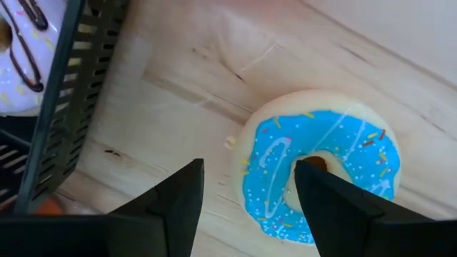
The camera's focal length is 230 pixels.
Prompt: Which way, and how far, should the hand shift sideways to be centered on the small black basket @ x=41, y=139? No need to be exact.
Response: Left by 9 centimetres.

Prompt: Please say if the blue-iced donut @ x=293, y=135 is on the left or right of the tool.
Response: Right.

